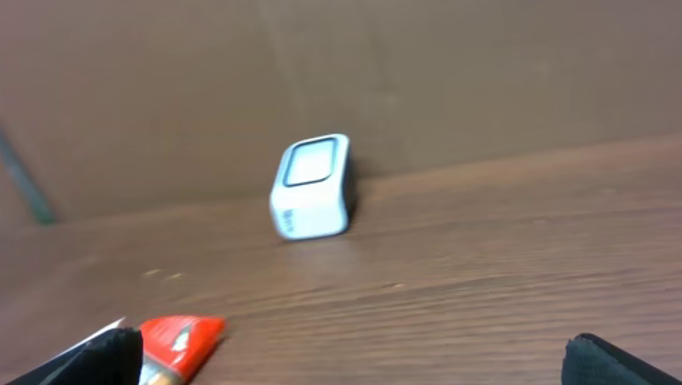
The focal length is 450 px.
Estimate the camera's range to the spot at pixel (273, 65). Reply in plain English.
Close to 0.655 meters.

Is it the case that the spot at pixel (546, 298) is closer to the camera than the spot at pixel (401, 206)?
Yes.

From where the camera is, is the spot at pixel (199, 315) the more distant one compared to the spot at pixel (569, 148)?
No.

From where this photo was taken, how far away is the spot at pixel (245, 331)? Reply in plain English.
I'd estimate 0.434 meters.

